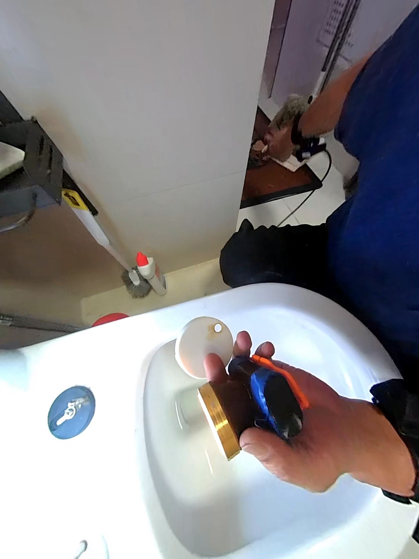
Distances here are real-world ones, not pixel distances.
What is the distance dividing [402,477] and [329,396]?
77 millimetres

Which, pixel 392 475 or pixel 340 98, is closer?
pixel 392 475

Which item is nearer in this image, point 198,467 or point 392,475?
point 392,475

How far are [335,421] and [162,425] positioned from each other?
11.91 inches

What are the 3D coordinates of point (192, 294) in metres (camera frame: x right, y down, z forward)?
(-0.072, 0.065, 0.763)

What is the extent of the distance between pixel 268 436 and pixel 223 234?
2.049 ft

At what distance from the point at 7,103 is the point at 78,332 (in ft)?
1.081

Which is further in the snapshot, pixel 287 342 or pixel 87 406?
pixel 287 342

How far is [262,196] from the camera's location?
0.929 m

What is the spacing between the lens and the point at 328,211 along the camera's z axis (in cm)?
98.5

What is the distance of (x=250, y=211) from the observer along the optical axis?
35.40 inches

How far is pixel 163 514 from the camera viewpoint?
234 mm

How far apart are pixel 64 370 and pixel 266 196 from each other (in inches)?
39.20

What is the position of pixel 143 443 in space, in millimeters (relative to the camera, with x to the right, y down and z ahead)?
(-96, 241, 264)

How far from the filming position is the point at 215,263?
771mm

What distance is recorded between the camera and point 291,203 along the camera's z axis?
90.8 cm

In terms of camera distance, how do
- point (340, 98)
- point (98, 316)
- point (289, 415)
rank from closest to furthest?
1. point (289, 415)
2. point (340, 98)
3. point (98, 316)

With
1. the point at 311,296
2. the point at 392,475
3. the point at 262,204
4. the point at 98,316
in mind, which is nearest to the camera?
the point at 392,475

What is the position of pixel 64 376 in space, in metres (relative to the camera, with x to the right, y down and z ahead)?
(-0.218, 0.146, 0.272)

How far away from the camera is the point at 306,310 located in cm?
30.3

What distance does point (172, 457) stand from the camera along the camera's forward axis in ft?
1.049

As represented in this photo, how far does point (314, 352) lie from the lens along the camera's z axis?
35.3cm

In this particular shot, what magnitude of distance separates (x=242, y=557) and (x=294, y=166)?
4.050 feet
